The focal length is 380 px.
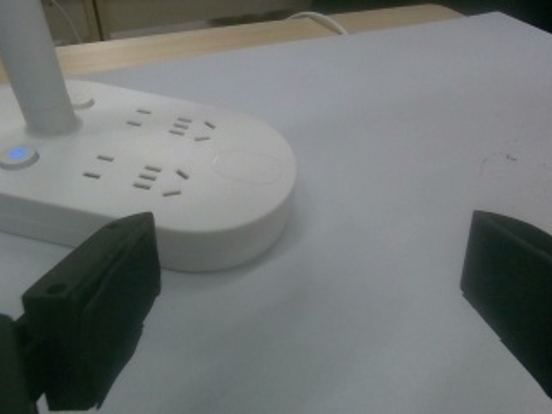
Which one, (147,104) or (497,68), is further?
(497,68)

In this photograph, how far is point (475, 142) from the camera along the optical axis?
28.7 cm

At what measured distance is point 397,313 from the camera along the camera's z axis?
175 mm

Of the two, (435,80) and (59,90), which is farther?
(435,80)

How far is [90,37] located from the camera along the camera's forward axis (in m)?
1.237

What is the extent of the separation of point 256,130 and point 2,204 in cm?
12.7

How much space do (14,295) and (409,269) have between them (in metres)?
0.184

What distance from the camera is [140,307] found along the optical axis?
0.081 m

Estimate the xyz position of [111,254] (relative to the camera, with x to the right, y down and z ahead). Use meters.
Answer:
(-0.030, 0.009, 0.069)

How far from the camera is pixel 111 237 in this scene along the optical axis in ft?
0.247

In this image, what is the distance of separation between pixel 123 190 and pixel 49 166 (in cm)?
3.9

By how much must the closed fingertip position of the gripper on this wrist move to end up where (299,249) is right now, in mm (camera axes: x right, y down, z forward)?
(3, 14, 81)

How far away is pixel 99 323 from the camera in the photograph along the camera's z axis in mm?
66

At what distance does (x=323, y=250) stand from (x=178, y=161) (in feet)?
0.284

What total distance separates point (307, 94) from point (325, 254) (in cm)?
16.3

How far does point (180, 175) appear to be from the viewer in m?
0.179

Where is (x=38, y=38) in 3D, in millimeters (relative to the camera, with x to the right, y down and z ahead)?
(-100, -71, 156)

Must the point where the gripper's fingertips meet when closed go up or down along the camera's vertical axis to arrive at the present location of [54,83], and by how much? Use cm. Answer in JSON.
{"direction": "up", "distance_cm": 6.4}

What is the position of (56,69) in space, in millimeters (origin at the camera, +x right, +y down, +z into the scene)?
(-101, -63, 170)

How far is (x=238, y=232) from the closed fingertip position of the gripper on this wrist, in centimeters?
5.6

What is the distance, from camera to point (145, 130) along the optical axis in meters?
0.199

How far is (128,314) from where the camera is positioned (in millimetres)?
76

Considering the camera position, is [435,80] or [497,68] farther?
[497,68]

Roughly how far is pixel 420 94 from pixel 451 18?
0.306 meters

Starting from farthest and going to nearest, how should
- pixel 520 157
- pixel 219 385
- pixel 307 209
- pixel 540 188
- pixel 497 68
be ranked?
1. pixel 497 68
2. pixel 520 157
3. pixel 540 188
4. pixel 307 209
5. pixel 219 385

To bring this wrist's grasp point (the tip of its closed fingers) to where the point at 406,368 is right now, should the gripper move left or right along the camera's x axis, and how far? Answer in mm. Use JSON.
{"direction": "right", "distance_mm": 45}

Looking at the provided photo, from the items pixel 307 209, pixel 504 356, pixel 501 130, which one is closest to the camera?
pixel 504 356
